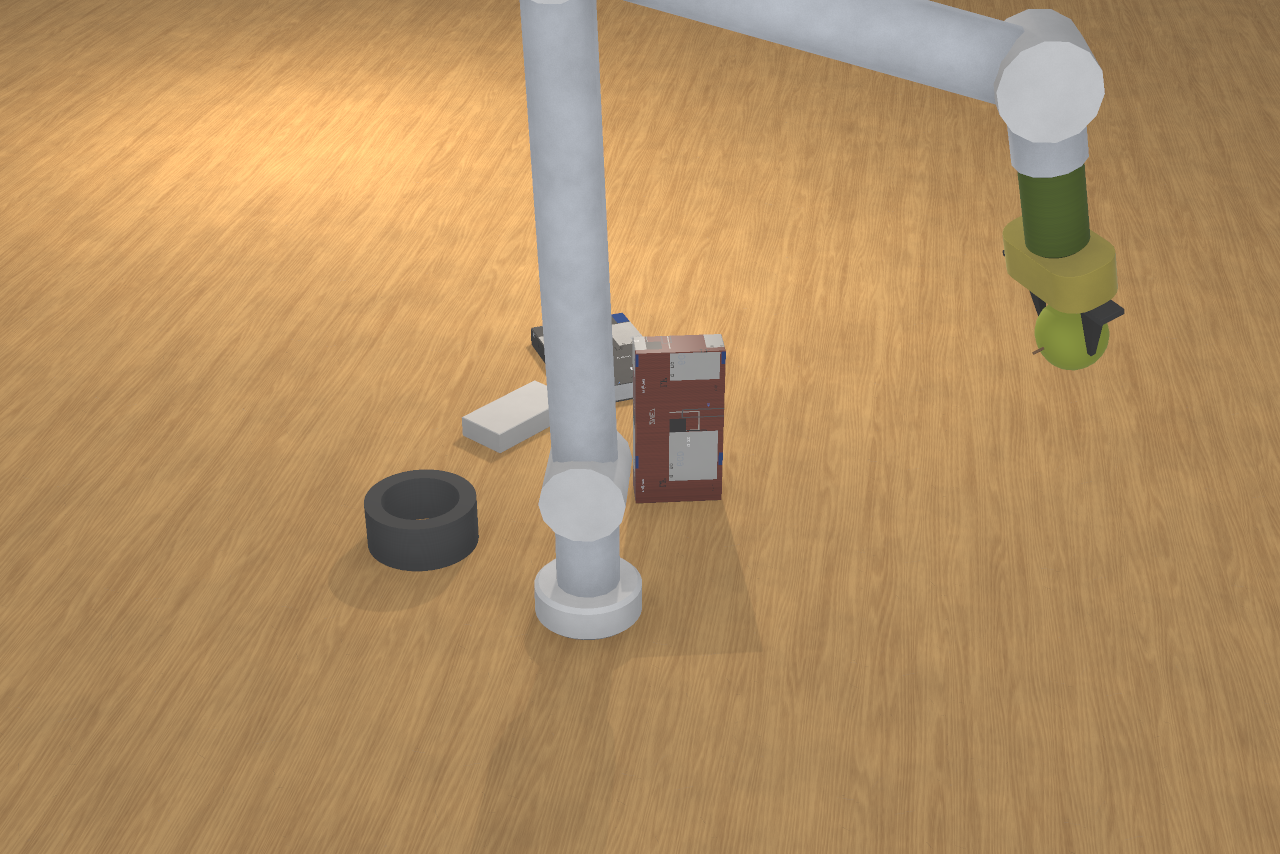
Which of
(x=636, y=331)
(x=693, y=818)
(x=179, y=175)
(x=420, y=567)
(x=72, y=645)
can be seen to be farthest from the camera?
(x=179, y=175)

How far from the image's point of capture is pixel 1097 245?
1277 mm

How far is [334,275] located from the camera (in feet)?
7.094

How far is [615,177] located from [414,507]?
95.4 centimetres

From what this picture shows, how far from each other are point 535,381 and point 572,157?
1.995ft

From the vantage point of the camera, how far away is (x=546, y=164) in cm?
128.1

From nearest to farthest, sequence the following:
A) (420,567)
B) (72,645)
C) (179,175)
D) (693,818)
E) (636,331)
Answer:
1. (693,818)
2. (72,645)
3. (420,567)
4. (636,331)
5. (179,175)

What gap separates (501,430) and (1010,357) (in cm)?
62.8

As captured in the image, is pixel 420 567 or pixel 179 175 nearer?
pixel 420 567

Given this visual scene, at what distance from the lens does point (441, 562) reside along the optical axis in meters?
1.578

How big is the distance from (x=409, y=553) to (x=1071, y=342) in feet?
2.111

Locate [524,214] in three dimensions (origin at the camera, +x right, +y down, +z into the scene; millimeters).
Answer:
(-164, -302, 2342)

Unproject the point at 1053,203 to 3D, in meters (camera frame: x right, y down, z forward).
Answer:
(0.311, -0.168, 1.241)

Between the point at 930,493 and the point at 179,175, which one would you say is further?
the point at 179,175

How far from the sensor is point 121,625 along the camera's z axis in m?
1.502

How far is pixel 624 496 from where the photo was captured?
141.8 centimetres

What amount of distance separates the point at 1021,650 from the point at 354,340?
3.012 feet

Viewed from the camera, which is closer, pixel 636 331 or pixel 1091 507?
pixel 1091 507

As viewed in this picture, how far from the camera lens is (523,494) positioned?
1.697 m

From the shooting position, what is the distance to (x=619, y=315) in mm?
2008

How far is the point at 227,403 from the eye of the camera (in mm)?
1863

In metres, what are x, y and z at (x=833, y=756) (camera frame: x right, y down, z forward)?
(0.158, 0.270, 1.349)

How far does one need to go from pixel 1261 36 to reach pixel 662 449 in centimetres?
198.8
